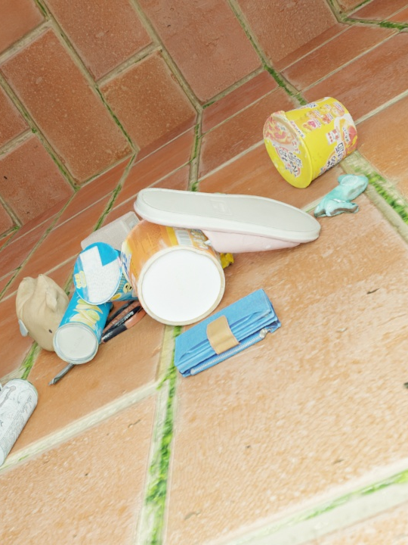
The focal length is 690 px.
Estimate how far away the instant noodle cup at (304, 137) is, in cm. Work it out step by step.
Edges: (272, 162), (345, 107)
True span parallel to the image plane ≈ 15.8 cm
Span in the image = √((345 − 272)² + (162 − 107)²) = 91 px
Depth = focal length × true span / span in the image = 690 × 15.8 / 91 = 119.8 cm
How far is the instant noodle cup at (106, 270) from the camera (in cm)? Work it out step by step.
Edges: (74, 285), (130, 285)
True span parallel to the image plane ≈ 9.1 cm
Span in the image = 130 − 74 = 56 px
Depth = focal length × true span / span in the image = 690 × 9.1 / 56 = 112.1 cm
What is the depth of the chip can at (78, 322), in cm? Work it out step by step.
Edges: (88, 302), (69, 363)
True span parallel to the image plane ≈ 10.4 cm
Span in the image = √((88 − 69)² + (363 − 302)²) = 64 px
Depth = focal length × true span / span in the image = 690 × 10.4 / 64 = 112.1 cm
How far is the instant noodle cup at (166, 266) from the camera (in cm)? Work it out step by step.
Edges: (172, 227), (172, 326)
True span parallel to the image plane ≈ 14.0 cm
Span in the image = 326 − 227 = 99 px
Depth = focal length × true span / span in the image = 690 × 14.0 / 99 = 97.6 cm
